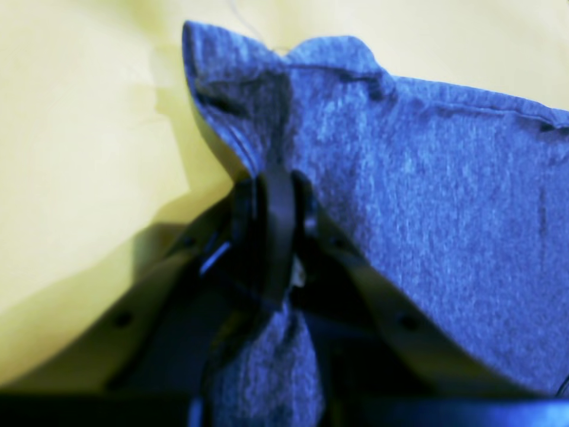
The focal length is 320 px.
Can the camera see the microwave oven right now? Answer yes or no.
No
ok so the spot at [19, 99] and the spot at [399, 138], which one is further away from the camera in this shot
Seen from the camera, of the spot at [19, 99] and the spot at [399, 138] the further one is the spot at [399, 138].
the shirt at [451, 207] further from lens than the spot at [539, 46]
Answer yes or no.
No
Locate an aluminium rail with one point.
I can't find the aluminium rail in this picture.
